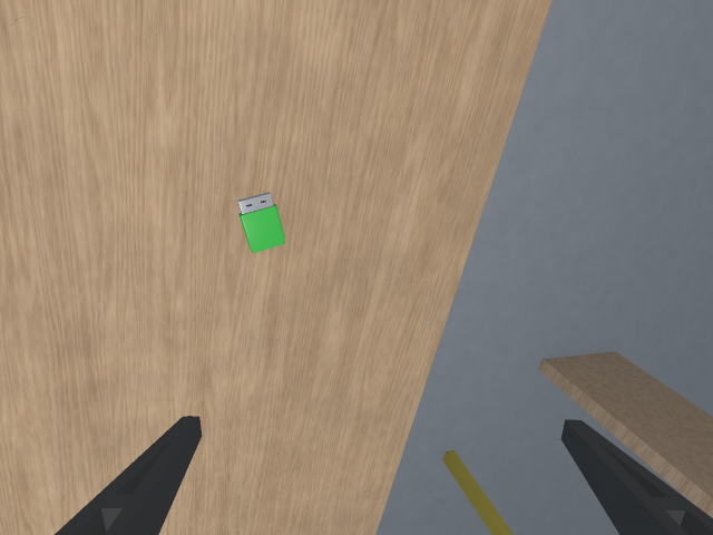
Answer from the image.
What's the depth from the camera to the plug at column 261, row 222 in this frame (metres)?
It's roughly 0.342 m from the lens.
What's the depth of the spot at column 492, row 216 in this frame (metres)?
It's roughly 1.288 m from the lens.
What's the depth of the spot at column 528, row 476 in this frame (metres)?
It's roughly 2.197 m from the lens.
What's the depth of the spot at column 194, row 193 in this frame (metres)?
It's roughly 0.320 m from the lens.
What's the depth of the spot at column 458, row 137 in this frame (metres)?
It's roughly 0.387 m from the lens.
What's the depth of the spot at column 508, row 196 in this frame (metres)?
It's roughly 1.276 m from the lens.
